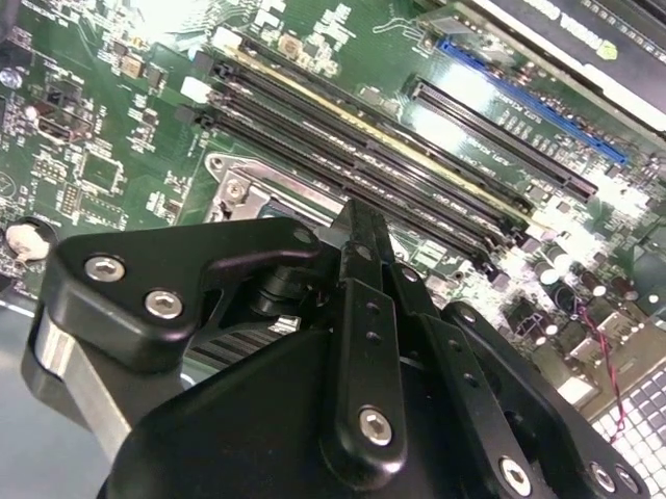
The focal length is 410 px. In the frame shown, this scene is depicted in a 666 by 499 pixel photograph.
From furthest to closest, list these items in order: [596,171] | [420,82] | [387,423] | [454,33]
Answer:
[596,171], [420,82], [454,33], [387,423]

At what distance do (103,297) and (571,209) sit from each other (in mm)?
193

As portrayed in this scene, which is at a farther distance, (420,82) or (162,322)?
(420,82)

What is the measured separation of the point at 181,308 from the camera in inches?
2.81

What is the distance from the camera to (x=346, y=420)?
62 millimetres

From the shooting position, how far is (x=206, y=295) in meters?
0.09

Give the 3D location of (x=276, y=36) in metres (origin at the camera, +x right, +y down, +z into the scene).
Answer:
(-0.021, -0.082, 0.159)

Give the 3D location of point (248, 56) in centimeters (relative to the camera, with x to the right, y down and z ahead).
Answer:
(-3.0, -6.9, 14.8)

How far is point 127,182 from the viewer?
0.19 m

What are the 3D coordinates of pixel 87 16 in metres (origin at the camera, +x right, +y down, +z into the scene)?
(-0.094, -0.090, 0.158)

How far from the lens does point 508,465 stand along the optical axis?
0.219 ft

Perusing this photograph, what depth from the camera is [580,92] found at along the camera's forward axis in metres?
0.10

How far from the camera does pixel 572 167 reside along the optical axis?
7.07 inches

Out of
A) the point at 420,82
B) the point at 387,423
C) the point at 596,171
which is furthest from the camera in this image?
the point at 596,171

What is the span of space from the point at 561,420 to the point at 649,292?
0.475 ft

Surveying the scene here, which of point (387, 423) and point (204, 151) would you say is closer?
point (387, 423)

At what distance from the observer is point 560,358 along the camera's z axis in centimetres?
20.9

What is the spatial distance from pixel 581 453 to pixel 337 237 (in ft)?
0.28

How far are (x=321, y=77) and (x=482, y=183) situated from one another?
0.273 feet

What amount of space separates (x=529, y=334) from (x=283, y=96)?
17.1cm

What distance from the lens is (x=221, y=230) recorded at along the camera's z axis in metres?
0.10

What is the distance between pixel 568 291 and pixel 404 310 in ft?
0.43
